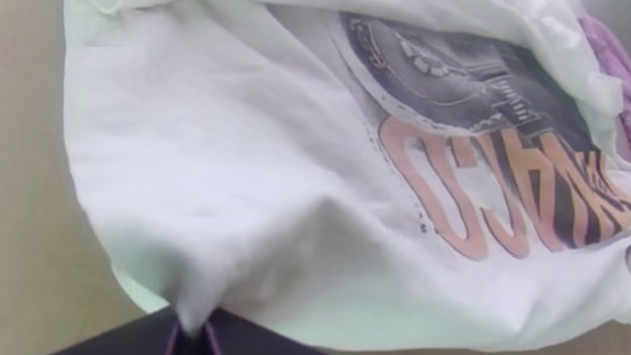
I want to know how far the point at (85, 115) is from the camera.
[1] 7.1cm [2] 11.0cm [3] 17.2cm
[3]

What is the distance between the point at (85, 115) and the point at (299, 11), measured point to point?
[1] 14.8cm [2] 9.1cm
[1]

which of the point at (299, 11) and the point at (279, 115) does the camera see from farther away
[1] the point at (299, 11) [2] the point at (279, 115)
[1]

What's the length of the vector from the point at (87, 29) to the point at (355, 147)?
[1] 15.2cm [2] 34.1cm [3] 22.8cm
[1]

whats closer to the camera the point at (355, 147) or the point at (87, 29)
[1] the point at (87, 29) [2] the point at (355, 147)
[1]

